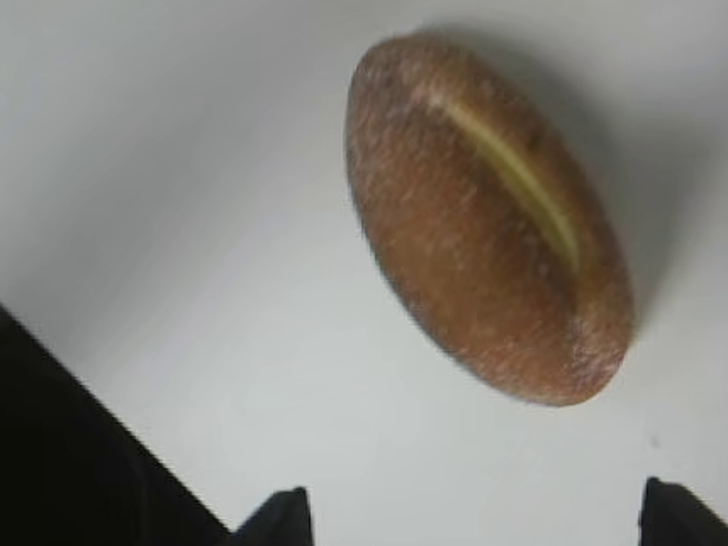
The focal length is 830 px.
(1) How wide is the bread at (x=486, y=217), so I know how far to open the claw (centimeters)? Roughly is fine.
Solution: Edge to edge, the bread at (x=486, y=217) spans 6 cm.
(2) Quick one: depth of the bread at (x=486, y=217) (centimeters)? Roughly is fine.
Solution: The range from the camera to the bread at (x=486, y=217) is 21 cm.
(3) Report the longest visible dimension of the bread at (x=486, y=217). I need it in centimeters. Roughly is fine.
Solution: The overall length of the bread at (x=486, y=217) works out to 11 cm.
